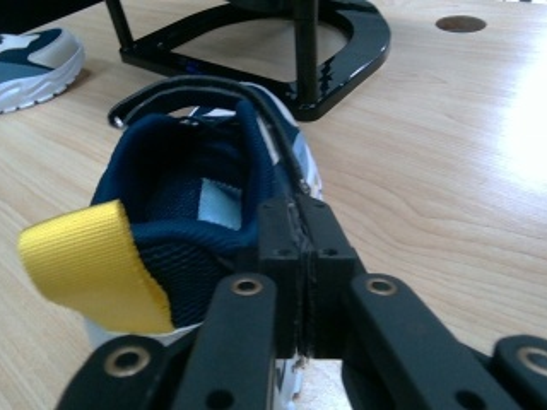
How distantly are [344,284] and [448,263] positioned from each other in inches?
5.49

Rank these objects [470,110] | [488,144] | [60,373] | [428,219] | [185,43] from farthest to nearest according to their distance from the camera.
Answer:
[185,43], [470,110], [488,144], [428,219], [60,373]

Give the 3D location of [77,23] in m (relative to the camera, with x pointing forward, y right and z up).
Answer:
(0.541, -0.293, 0.273)

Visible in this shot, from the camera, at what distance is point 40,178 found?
27.7 centimetres

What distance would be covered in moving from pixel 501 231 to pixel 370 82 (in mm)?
181

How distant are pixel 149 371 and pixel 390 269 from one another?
0.162 meters

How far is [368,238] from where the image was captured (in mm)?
211

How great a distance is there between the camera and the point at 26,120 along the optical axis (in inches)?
13.58

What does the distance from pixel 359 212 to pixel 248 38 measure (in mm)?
299

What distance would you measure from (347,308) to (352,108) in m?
0.259

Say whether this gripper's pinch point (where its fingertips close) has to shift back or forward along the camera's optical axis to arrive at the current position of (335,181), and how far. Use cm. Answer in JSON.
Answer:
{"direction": "forward", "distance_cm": 13.4}

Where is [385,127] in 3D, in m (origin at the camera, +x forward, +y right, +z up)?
(0.284, 0.084, 0.059)

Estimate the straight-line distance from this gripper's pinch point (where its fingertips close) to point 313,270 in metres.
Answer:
0.035

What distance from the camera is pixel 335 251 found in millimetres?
79

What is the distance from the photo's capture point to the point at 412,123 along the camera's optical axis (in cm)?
28.5

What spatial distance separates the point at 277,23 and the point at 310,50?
22.7 centimetres

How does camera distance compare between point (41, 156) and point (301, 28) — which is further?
point (41, 156)

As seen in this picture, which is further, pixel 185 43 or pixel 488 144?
pixel 185 43

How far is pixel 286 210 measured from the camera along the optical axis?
0.320 ft

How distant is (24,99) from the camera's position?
35.8cm

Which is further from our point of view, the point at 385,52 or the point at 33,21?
the point at 33,21

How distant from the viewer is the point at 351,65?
0.333 metres

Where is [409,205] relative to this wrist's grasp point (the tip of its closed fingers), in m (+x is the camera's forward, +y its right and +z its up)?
(0.113, 0.077, 0.006)

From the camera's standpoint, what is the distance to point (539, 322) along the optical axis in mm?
170

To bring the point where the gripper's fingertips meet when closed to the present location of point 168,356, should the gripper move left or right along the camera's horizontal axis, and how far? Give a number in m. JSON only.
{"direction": "left", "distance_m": 0.021}

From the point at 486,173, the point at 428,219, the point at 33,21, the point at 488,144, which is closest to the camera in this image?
the point at 428,219

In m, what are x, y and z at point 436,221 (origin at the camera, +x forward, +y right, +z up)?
(0.215, 0.093, -0.009)
